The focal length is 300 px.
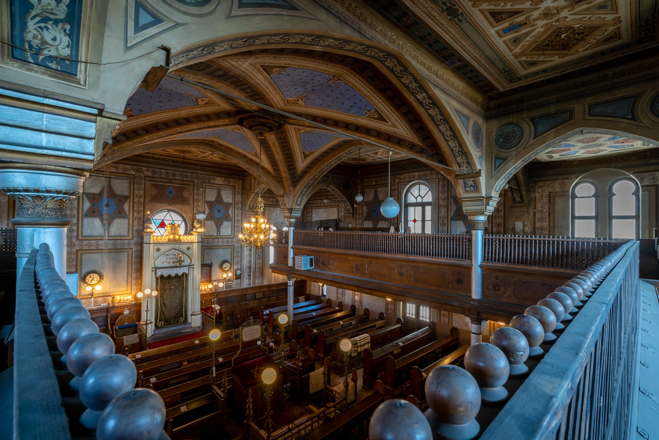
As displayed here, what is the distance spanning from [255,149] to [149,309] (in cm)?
750

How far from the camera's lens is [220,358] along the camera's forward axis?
26.7 ft

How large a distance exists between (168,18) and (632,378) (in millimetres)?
4910

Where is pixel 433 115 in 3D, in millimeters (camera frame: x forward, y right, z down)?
(6078, 2082, -2100)

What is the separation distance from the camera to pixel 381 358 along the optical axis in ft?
27.2

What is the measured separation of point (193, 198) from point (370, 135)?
31.8 feet

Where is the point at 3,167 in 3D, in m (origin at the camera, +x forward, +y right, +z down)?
(2.24, -2.41, -0.38)

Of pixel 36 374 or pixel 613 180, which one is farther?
pixel 613 180

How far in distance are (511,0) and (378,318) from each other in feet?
35.1

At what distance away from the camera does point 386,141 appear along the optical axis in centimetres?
745

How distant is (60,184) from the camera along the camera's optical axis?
2.44 m

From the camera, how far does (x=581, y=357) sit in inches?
33.5

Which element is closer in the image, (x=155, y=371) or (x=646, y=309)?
(x=646, y=309)

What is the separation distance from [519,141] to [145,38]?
7.05 metres

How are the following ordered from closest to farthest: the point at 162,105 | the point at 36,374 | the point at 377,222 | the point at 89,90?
the point at 36,374 < the point at 89,90 < the point at 162,105 < the point at 377,222

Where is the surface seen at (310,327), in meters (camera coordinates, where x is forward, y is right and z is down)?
(10.37, -0.64, 3.67)

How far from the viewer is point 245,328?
8.13m

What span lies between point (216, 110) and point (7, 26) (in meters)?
5.65

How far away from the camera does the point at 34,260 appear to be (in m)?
2.14

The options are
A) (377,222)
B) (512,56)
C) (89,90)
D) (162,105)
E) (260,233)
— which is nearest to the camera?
(89,90)

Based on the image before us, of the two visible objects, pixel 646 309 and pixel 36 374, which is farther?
pixel 646 309

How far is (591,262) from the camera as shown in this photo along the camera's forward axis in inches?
221

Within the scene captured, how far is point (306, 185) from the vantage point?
11094 millimetres
